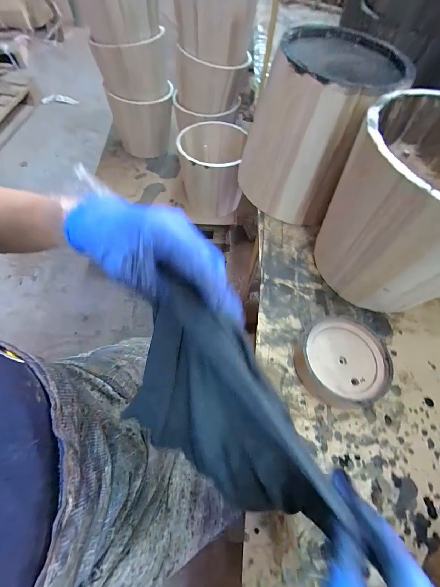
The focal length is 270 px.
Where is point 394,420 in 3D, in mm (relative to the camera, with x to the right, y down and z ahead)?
(207, 151, 319)

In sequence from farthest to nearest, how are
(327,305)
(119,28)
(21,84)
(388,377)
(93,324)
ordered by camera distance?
(21,84)
(93,324)
(119,28)
(327,305)
(388,377)

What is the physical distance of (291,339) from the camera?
1.205 feet

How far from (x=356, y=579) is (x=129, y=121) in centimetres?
118.6

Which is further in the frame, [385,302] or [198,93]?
[198,93]

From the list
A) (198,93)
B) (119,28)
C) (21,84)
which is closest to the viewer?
(119,28)

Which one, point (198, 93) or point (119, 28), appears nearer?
point (119, 28)

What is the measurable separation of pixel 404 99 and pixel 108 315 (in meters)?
1.117

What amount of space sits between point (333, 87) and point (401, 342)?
0.334 m

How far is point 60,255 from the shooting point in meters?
1.192

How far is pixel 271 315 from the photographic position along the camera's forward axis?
14.92 inches

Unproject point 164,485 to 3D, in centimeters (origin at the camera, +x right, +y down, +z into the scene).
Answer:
(-8.9, 30.9, 43.4)

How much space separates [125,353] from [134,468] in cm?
21.6

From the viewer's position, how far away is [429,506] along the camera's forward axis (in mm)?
278

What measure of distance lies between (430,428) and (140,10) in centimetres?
104.6

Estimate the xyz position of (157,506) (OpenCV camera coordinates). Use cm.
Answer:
(-9.4, 32.1, 40.7)

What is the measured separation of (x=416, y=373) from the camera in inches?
13.96

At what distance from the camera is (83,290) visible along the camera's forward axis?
1165 millimetres

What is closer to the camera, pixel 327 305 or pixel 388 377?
pixel 388 377

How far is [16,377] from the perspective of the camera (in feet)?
0.625

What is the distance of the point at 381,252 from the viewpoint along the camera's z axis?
0.989 ft

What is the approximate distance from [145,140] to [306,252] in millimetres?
858

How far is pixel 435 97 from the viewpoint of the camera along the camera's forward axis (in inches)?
12.27
